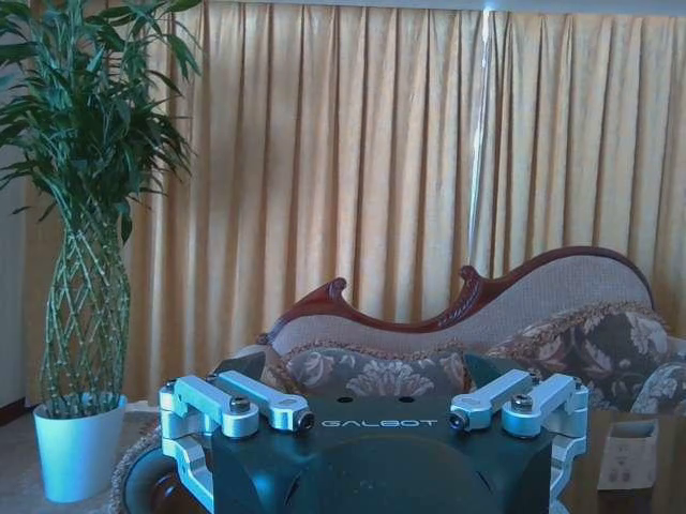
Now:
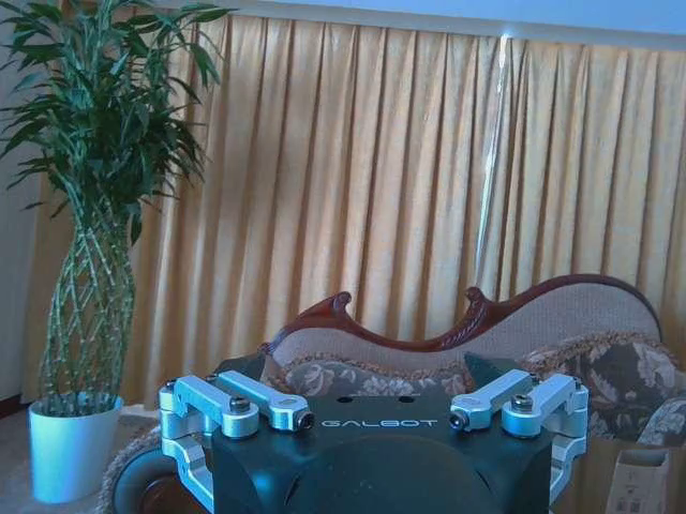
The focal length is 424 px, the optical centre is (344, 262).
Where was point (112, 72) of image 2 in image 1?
[88, 69]
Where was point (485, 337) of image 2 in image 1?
[480, 315]
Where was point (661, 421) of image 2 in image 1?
[655, 386]
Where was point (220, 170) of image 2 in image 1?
[207, 163]
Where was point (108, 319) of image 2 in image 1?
[106, 319]
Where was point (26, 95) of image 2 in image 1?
[2, 98]
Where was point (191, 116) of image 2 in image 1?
[173, 109]
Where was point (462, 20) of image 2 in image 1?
out of view
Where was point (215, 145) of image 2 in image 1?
[200, 137]
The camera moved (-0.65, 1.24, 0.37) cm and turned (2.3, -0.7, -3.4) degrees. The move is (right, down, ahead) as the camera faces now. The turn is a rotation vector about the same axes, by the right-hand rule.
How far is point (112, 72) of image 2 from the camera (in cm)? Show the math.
Match in image 1: (88, 69)
Lens distortion: small
With the camera's turn undone = (88, 69) rotated by (-2.3, 0.7, 3.4) degrees = (111, 76)
Parallax in y = 76 - 72 = 4 px, too small to triangulate
Depth ≈ 153.0 cm
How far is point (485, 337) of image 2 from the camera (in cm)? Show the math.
Match in image 1: (480, 315)
Lens distortion: small
With the camera's turn undone = (480, 315) rotated by (-2.3, 0.7, 3.4) degrees = (483, 341)
Parallax in y = 341 - 337 = 4 px, too small to triangulate
Depth ≈ 177.5 cm
